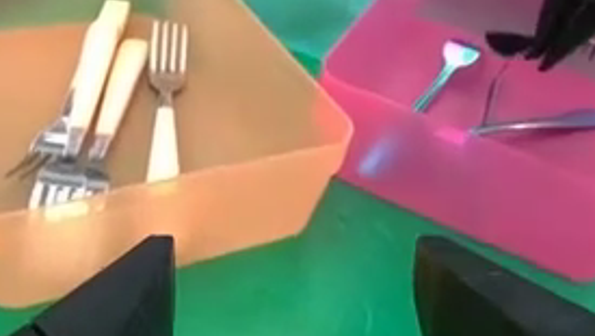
The camera sees the point at 459,332 at a depth of 4 inches.
The camera sees the point at 440,150 at a depth of 14 inches.
The camera sees the point at 425,191 at a depth of 15 inches.
The camera sees the point at 128,107 at a depth of 17 inches.
The camera sees the point at 143,135 at a depth of 16 inches.
The camera sees the point at 384,319 at a depth of 14 inches.
From the lens, the point at 271,72 is about 16 inches away.
